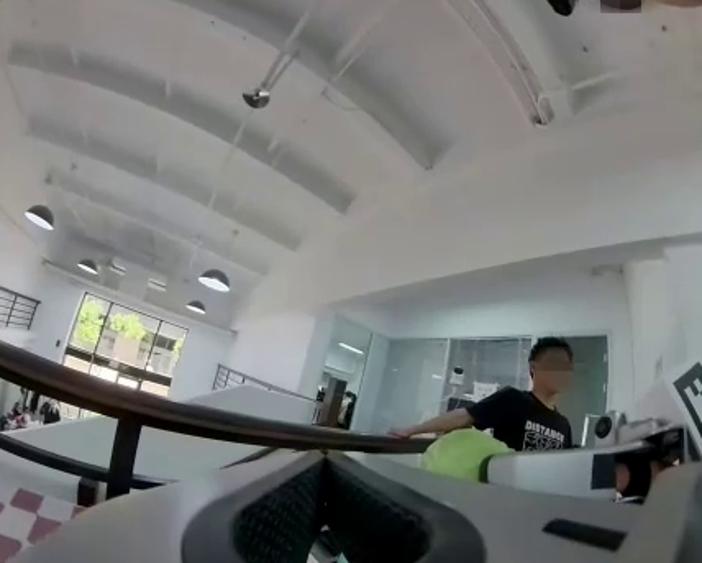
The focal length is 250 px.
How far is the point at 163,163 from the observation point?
126.19 inches

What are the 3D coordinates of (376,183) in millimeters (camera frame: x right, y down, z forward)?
(347, -1324, 3336)

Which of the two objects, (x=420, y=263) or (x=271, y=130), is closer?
(x=420, y=263)

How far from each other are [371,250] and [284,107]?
1.870 meters

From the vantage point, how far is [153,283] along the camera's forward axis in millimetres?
5222

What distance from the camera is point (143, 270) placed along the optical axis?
5.068 meters

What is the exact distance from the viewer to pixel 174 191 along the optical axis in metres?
3.486

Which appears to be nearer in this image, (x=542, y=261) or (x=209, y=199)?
(x=542, y=261)

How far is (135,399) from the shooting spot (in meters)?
0.388

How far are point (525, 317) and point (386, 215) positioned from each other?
2274mm

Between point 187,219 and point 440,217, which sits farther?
point 187,219

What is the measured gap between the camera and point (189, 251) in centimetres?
495.6

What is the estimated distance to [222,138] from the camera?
2.734m

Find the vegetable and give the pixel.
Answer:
[463,455]

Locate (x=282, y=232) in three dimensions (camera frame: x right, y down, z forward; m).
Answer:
(-1.259, -0.952, 4.607)

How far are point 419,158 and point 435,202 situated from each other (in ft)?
1.796

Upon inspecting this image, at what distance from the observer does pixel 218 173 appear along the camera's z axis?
11.146 feet

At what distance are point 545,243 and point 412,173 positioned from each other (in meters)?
1.695
